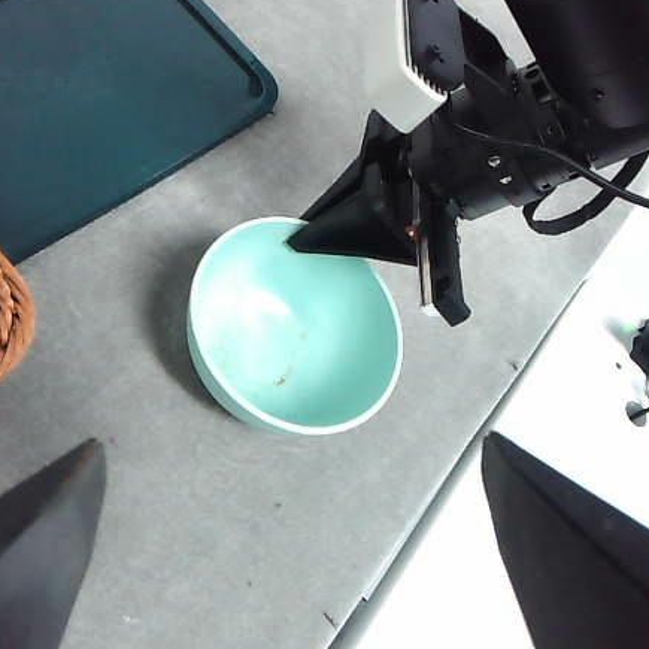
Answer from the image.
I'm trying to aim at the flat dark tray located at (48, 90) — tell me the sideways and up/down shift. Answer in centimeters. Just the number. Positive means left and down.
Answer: (15.1, -4.1)
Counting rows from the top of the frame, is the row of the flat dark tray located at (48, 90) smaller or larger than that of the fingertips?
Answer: smaller
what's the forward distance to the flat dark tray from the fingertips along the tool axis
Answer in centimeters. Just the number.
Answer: 32.2
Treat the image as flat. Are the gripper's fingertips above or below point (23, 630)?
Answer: above
